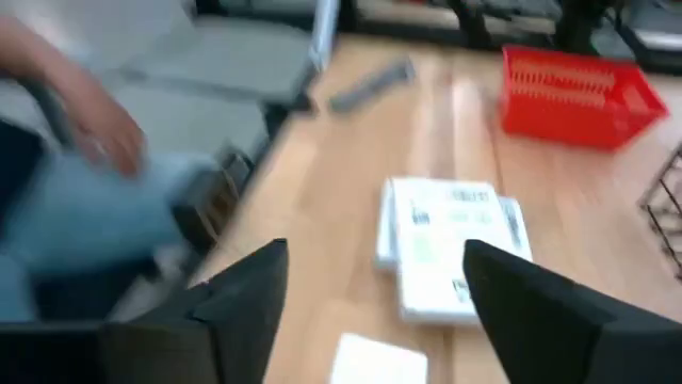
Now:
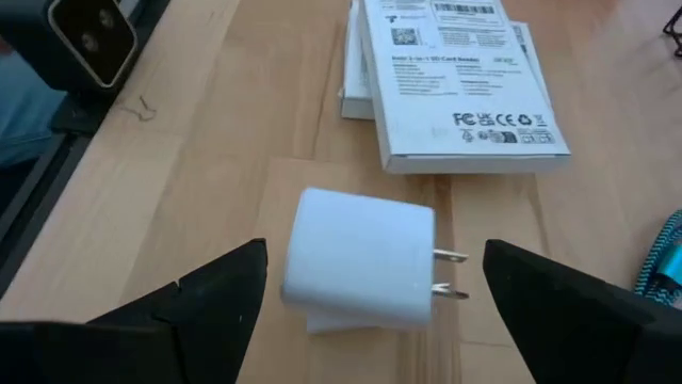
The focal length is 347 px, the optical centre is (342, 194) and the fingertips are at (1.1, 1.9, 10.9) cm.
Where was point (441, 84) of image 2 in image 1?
[445, 255]
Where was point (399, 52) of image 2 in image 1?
[417, 230]
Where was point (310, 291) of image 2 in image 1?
out of view
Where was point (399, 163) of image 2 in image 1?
[411, 314]
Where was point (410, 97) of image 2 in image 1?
[422, 265]
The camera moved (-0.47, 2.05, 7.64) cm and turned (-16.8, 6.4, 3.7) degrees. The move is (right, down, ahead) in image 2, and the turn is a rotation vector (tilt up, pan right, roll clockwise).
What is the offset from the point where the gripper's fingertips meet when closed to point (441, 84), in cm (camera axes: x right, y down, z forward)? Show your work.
In image 1: (445, 255)
Lens distortion: small
Corrected for the turn = (445, 255) rotated by (16.8, -6.4, -3.7) degrees = (404, 147)
Parallax in y = 147 − 84 = 63 px
Pixels from centre = 147 − 194 = -47 px
Depth = (focal length × move down − pixels from centre × move ahead) ÷ parallax = (347 × 2.05 − (-47) × 7.64) ÷ 63 = (711.35 − (-359.08)) ÷ 63 = 1070.43 ÷ 63 = 17.0 cm
Right of the camera = (x − centre x) × depth ÷ focal length = (441 − 342) × 17.0 ÷ 347 = 4.9 cm
Down from the camera = (y − centre y) × depth ÷ focal length = (84 − 194) × 17.0 ÷ 347 = -5.4 cm
Offset = (right, down, depth) − fingertips = (4.9, -5.4, 17.0) − (1.1, 1.9, 10.9) = (3.8, -7.3, 6.1) cm
Between the fingers? no
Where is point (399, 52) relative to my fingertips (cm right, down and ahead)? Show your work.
In image 1: (417, 230)
Lens distortion: small
Corrected for the turn = (417, 230) rotated by (16.8, -6.4, -3.7) degrees = (377, 124)
Parallax in y = 124 − 52 = 72 px
Pixels from centre = 124 − 194 = -70 px
Depth = (focal length × move down − pixels from centre × move ahead) ÷ parallax = (347 × 2.05 − (-70) × 7.64) ÷ 72 = (711.35 − (-534.8)) ÷ 72 = 1246.15 ÷ 72 = 17.3 cm
Right of the camera = (x − centre x) × depth ÷ focal length = (399 − 342) × 17.3 ÷ 347 = 2.8 cm
Down from the camera = (y − centre y) × depth ÷ focal length = (52 − 194) × 17.3 ÷ 347 = -7.1 cm
Offset = (right, down, depth) − fingertips = (2.8, -7.1, 17.3) − (1.1, 1.9, 10.9) = (1.7, -9.0, 6.4) cm
Between the fingers? no
